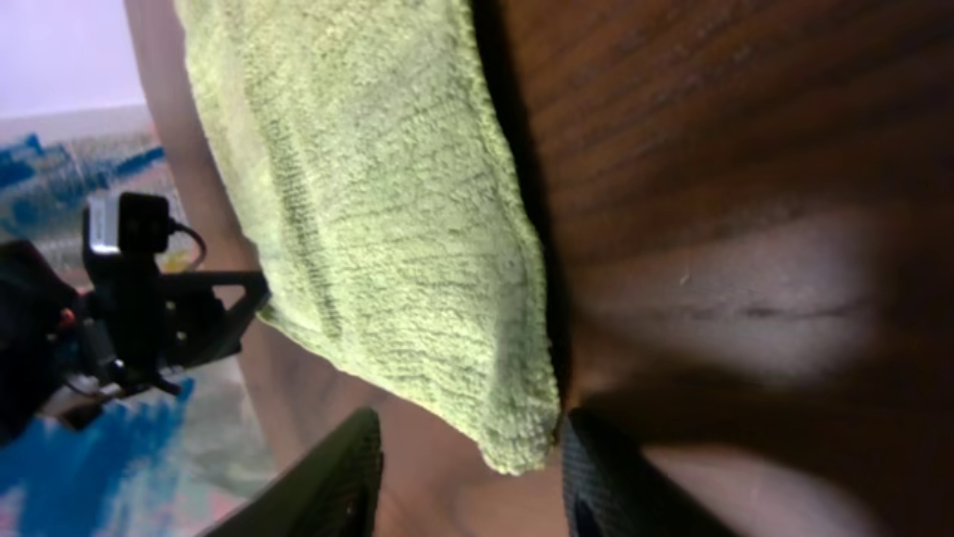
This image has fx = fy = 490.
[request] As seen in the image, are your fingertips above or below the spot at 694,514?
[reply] above
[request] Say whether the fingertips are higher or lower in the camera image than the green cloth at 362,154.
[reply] lower
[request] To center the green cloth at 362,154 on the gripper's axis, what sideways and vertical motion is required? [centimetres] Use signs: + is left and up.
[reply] 2.8, 4.6
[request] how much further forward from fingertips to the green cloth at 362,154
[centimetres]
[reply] 5.3
